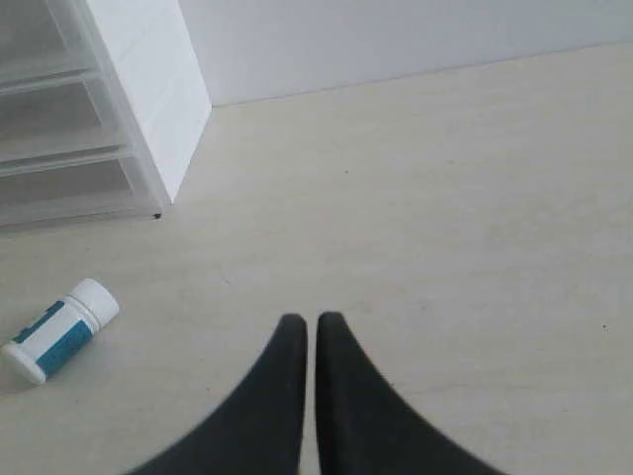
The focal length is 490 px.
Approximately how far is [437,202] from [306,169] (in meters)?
0.15

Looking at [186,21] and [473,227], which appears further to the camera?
[186,21]

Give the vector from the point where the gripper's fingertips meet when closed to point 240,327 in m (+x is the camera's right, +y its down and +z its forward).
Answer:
(-0.052, 0.046, 0.226)

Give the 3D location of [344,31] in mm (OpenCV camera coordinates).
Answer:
(38, -234, 618)

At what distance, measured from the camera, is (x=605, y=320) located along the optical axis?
0.991ft

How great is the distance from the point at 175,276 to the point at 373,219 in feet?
0.57

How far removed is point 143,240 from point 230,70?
0.30 meters

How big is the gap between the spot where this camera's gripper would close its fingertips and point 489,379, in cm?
20.1

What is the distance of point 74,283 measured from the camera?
1.366 ft

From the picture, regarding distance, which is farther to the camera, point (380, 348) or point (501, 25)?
point (501, 25)

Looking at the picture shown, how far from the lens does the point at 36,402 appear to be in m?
0.32

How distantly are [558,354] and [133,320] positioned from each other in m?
0.29

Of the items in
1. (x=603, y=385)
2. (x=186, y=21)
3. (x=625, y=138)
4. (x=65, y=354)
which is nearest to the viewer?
(x=603, y=385)

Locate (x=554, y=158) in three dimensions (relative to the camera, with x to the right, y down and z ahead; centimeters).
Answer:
(21.9, -5.3, 45.0)

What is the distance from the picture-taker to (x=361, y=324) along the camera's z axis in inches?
13.02

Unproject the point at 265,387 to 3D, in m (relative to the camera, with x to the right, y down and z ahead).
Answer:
(-0.008, 0.029, 0.082)

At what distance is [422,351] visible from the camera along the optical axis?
30.5cm

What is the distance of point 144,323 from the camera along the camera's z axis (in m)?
0.36

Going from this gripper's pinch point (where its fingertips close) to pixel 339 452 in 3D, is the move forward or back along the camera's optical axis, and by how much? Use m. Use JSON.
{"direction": "back", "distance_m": 0.055}

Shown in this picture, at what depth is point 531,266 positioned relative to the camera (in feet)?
1.14

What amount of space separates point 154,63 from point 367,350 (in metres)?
0.36

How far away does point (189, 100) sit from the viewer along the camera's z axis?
58.8 cm

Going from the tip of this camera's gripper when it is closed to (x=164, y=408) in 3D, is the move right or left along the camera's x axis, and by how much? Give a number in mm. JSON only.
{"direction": "left", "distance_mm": 92}

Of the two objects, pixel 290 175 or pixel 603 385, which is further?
pixel 290 175

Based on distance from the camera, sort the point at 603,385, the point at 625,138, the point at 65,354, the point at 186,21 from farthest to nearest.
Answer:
the point at 186,21, the point at 625,138, the point at 65,354, the point at 603,385

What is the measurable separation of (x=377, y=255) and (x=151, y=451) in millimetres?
203

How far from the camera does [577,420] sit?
256mm
